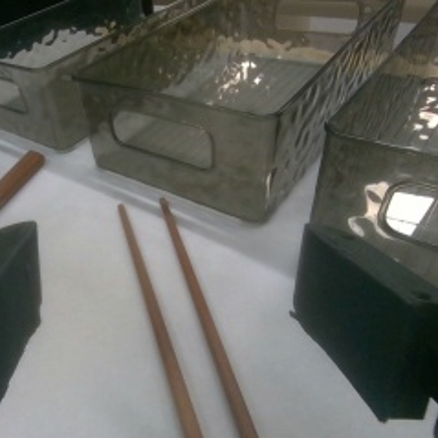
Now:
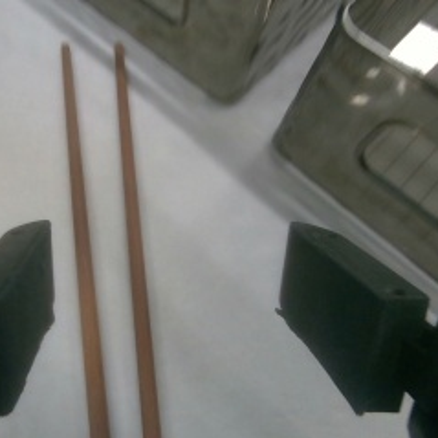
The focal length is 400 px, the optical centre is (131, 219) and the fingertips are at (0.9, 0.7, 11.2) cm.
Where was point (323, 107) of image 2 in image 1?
[337, 192]
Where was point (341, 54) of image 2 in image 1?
[339, 151]
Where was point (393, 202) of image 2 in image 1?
[419, 251]
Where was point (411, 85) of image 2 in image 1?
[404, 154]
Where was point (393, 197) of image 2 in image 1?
[418, 246]
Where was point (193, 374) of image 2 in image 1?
out of view
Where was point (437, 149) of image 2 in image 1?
out of view
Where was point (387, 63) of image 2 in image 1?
[381, 147]
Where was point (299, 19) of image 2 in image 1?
[297, 157]
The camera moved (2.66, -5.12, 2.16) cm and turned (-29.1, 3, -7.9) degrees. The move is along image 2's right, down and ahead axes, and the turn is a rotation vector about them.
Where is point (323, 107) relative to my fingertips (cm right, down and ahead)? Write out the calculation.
Match in image 1: (337, 192)
Lens distortion: small
Without the rotation = (337, 192) rotated by (29.1, -3, 7.9) degrees = (359, -1)
Disparity in y = -1 - 107 = -108 px
Pixels from centre = -1 - 219 = -220 px
Depth = (focal length · move down - pixels from centre · move ahead) / disparity = (400 · (-5.12) - (-220) · 2.16) / (-108) = (-2048 - (-475.2)) / (-108) = -1572.8 / (-108) = 14.6 cm
Right of the camera = (x - centre x) · depth / focal length = (323 - 131) · 14.6 / 400 = 7.0 cm
Down from the camera = (y - centre y) · depth / focal length = (107 - 219) · 14.6 / 400 = -4.1 cm
Offset = (right, down, depth) - fingertips = (7.0, -4.1, 14.6) - (0.9, 0.7, 11.2) = (6.1, -4.8, 3.4) cm
Is that point where the fingertips would close? no
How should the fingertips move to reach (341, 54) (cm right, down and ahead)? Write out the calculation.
Match in image 1: (339, 151)
Lens distortion: small
Without the rotation = (339, 151) rotated by (29.1, -3, 7.9) degrees = (382, -56)
Disparity in y = -56 - 54 = -110 px
Pixels from centre = -56 - 219 = -275 px
Depth = (focal length · move down - pixels from centre · move ahead) / disparity = (400 · (-5.12) - (-275) · 2.16) / (-110) = (-2048 - (-594)) / (-110) = -1454 / (-110) = 13.2 cm
Right of the camera ≈ 7.0 cm
Down from the camera ≈ -5.6 cm
Offset = (right, down, depth) - fingertips = (7.0, -5.6, 13.2) - (0.9, 0.7, 11.2) = (6.1, -6.3, 2.0) cm
Is that point where the fingertips would close? no
